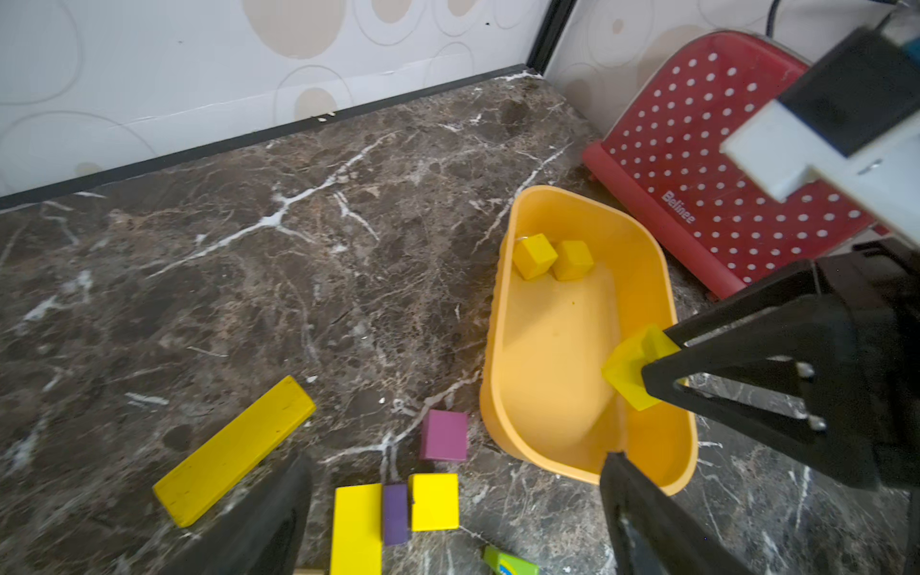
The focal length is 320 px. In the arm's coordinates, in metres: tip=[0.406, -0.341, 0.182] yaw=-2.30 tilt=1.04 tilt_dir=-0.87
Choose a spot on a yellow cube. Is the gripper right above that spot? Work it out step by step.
Yellow cube: pixel (434, 501)
Going straight down, the gripper lands at: (404, 486)
Offset right in the image ≈ 0.020 m
Offset up in the image ≈ -0.008 m
Image right, in the arm's axes = (cos(yaw), sin(yaw)) = (cos(-2.30), sin(-2.30)) = (-0.666, -0.746)
Image up, in the arm's axes = (-sin(yaw), cos(yaw)) = (0.746, -0.666)
Move = offset right * image right + offset up * image up = 0.020 * (-0.666, -0.746) + (-0.008) * (0.746, -0.666) = (-0.019, -0.010) m
Target = tip + move = (0.406, -0.341) + (-0.019, -0.010) = (0.387, -0.351) m
Distance to move = sqrt((-0.019)^2 + (-0.010)^2) = 0.021 m
Lined up (within 0.02 m)? 0.021 >= 0.02, so no
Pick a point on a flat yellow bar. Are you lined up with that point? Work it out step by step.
Flat yellow bar: pixel (233, 449)
Going straight down, the gripper lands at: (404, 486)
Offset right in the image ≈ -0.110 m
Offset up in the image ≈ 0.020 m
Image right, in the arm's axes = (cos(yaw), sin(yaw)) = (cos(-2.30), sin(-2.30)) = (-0.666, -0.746)
Image up, in the arm's axes = (-sin(yaw), cos(yaw)) = (0.746, -0.666)
Move = offset right * image right + offset up * image up = -0.110 * (-0.666, -0.746) + 0.020 * (0.746, -0.666) = (0.088, 0.069) m
Target = tip + move = (0.406, -0.341) + (0.088, 0.069) = (0.494, -0.272) m
Distance to move = sqrt(0.088^2 + 0.069^2) = 0.112 m
Lined up (within 0.02 m)? 0.112 >= 0.02, so no
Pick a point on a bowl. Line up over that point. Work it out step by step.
Bowl: pixel (497, 349)
Going straight down, the gripper lands at: (404, 486)
Offset right in the image ≈ 0.055 m
Offset up in the image ≈ 0.079 m
Image right, in the arm's axes = (cos(yaw), sin(yaw)) = (cos(-2.30), sin(-2.30)) = (-0.666, -0.746)
Image up, in the arm's axes = (-sin(yaw), cos(yaw)) = (0.746, -0.666)
Move = offset right * image right + offset up * image up = 0.055 * (-0.666, -0.746) + 0.079 * (0.746, -0.666) = (0.022, -0.094) m
Target = tip + move = (0.406, -0.341) + (0.022, -0.094) = (0.428, -0.435) m
Distance to move = sqrt(0.022^2 + (-0.094)^2) = 0.097 m
Lined up before the move (within 0.02 m)? 0.097 >= 0.02, so no
